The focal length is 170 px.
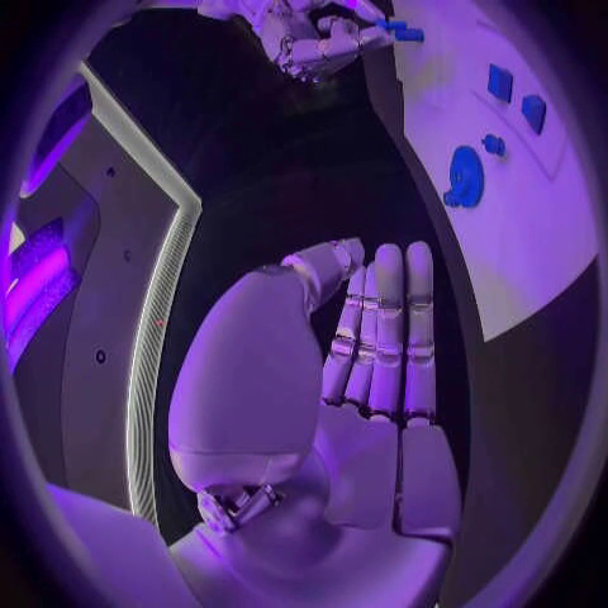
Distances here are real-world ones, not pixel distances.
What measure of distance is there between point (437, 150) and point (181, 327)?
1429 millimetres

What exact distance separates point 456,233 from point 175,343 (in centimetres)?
150.4

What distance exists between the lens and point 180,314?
42.75 inches

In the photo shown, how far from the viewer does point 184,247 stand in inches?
49.36

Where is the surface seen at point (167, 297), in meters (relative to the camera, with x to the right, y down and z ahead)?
(-1.132, -0.046, 1.150)

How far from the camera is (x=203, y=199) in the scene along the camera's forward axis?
1.371 meters

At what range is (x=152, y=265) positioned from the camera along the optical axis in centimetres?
107.5

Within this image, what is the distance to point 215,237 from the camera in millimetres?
1067

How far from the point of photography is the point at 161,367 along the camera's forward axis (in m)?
1.088

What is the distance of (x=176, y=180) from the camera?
116.5 centimetres

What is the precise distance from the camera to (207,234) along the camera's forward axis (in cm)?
114.5

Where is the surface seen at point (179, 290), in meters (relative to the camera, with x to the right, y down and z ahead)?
(-1.023, -0.087, 1.175)

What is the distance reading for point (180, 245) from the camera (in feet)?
4.034

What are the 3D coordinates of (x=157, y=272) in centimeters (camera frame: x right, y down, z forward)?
(-120.4, -20.3, 109.0)
